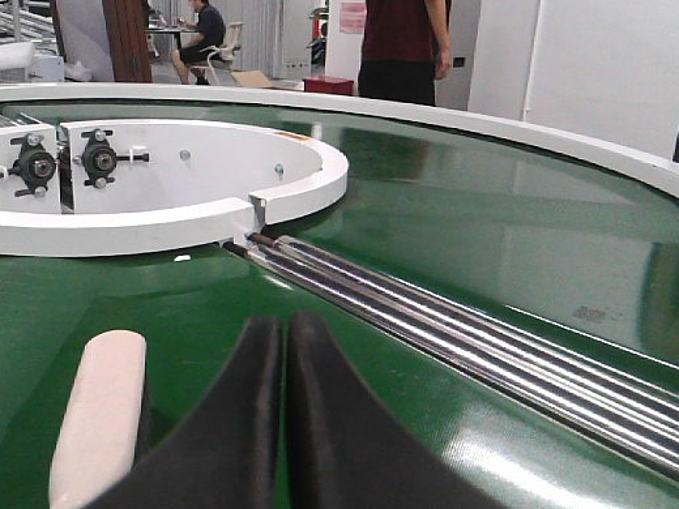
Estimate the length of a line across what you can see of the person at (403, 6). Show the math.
True size ≈ 37.5 cm
Opposite edges: (366, 8), (448, 5)
Apparent size = √((448 − 366)² + (8 − 5)²) = 82 px
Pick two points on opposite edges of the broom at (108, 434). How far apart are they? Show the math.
True size ≈ 3.9 cm
Opposite edges: (62, 424), (136, 441)
Apparent size = √((136 − 62)² + (441 − 424)²) = 76 px
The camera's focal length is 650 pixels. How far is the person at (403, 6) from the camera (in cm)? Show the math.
Depth = focal length × true size / apparent size = 650 × 37.5 / 82 = 297.3 cm
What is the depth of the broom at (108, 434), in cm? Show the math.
Depth = focal length × true size / apparent size = 650 × 3.9 / 76 = 33.4 cm
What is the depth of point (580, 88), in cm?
331.9
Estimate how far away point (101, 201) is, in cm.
117.6
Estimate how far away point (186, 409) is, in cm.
43.0
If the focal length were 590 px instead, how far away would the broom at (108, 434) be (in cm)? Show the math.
Depth = focal length × true size / apparent size = 590 × 3.9 / 76 = 30.3 cm
